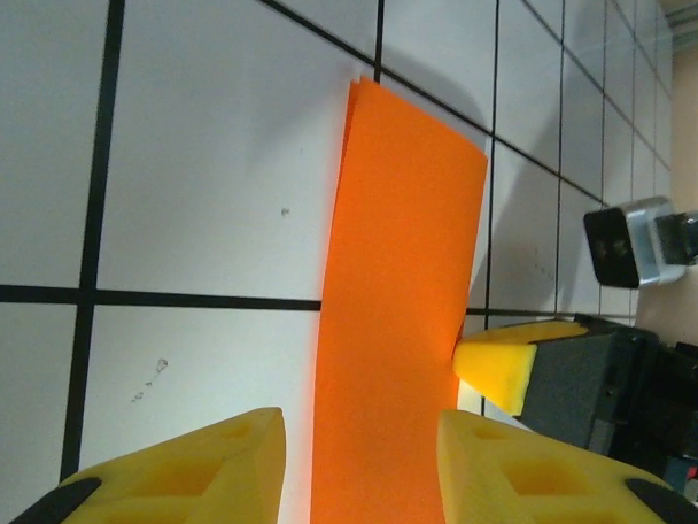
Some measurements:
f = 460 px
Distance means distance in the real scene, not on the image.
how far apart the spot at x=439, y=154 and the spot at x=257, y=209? 10.3 centimetres
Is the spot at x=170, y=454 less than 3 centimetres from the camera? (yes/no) no
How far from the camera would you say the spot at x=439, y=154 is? 21.2 centimetres
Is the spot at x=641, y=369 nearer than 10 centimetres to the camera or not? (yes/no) no
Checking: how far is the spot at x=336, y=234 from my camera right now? 17.1 centimetres
